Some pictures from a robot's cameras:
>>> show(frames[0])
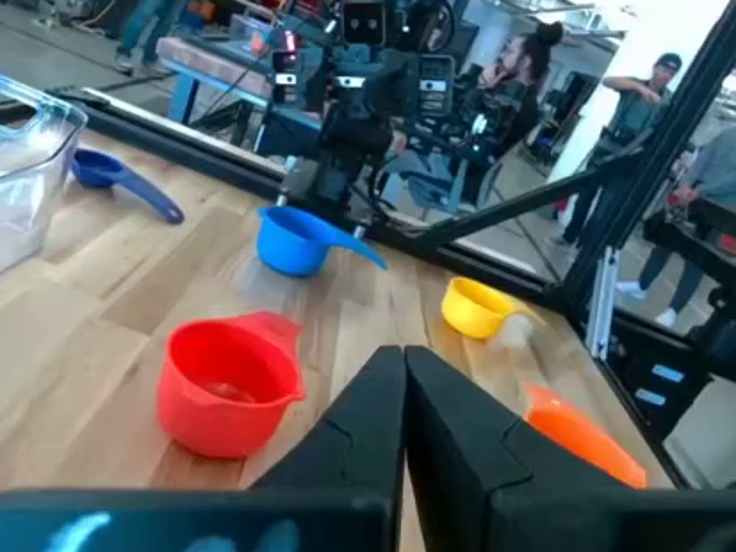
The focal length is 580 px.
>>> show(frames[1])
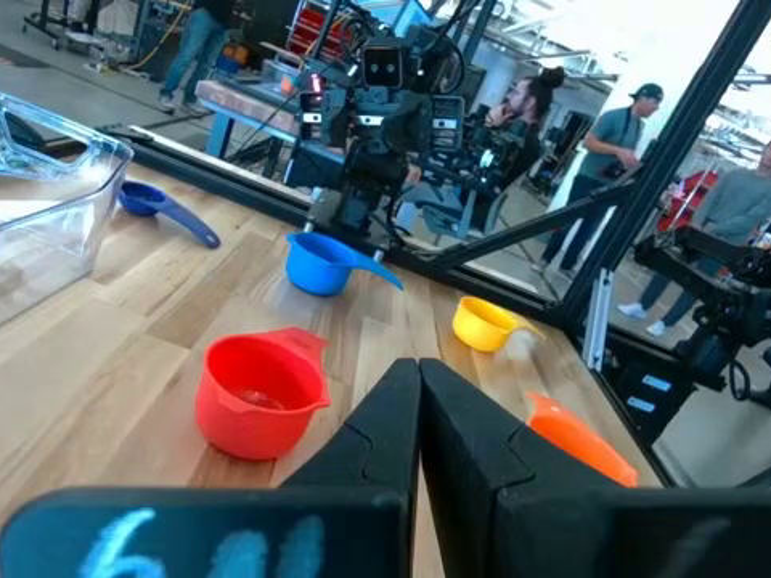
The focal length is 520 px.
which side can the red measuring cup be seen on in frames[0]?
left
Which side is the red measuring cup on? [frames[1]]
left
